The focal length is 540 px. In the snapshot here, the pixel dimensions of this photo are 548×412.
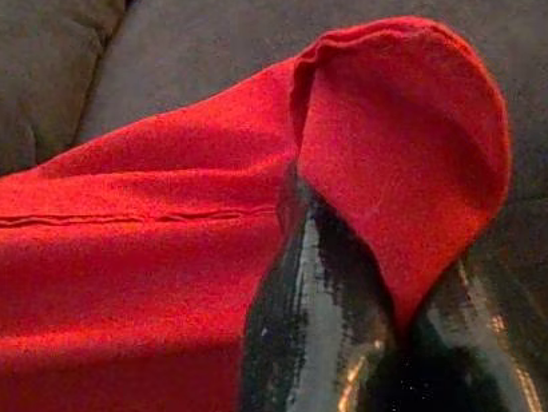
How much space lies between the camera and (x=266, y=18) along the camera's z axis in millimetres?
325

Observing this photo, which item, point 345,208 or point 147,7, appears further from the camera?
point 147,7

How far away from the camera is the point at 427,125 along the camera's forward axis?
0.063 m

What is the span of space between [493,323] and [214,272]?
0.188ft

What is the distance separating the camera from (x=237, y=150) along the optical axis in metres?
0.117

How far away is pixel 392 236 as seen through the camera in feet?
0.210

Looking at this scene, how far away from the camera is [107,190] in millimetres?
120

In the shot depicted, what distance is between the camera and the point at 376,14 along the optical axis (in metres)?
0.299

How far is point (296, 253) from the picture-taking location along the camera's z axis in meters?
0.064

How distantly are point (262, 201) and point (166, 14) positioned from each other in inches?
11.60

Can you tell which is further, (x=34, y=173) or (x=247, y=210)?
(x=34, y=173)

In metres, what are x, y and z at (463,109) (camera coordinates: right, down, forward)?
(0.022, -0.011, 0.061)

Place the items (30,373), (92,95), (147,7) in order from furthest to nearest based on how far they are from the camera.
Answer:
(147,7), (92,95), (30,373)

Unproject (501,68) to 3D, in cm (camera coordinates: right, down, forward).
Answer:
(11.7, -7.1, 26.7)

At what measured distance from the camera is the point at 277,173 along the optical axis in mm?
109

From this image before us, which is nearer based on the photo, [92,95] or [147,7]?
[92,95]

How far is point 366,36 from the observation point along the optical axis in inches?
2.60

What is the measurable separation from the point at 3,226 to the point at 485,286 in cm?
9.5

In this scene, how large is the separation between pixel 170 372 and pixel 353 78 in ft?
0.207

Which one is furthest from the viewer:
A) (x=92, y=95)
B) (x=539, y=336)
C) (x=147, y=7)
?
(x=147, y=7)

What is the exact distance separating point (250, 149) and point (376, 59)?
5.3 centimetres

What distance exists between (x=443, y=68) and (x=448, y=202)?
16mm

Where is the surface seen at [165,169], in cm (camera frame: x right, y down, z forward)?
(-2.5, -0.9, 12.5)
